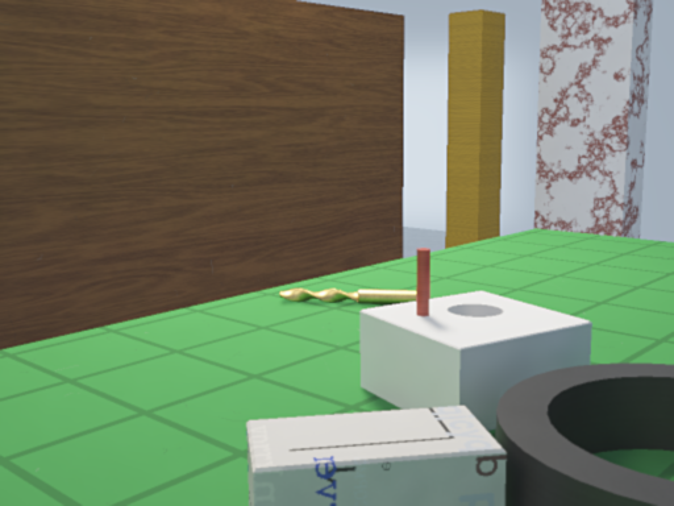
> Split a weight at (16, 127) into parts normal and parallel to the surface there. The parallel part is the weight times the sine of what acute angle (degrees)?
90
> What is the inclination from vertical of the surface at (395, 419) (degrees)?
90
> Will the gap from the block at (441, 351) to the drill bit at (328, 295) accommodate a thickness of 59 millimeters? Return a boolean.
True
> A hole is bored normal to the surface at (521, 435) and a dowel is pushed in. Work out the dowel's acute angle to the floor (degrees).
90
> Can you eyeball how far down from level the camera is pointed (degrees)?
10
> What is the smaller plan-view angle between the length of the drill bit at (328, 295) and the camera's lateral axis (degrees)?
8
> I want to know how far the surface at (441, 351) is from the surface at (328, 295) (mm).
187
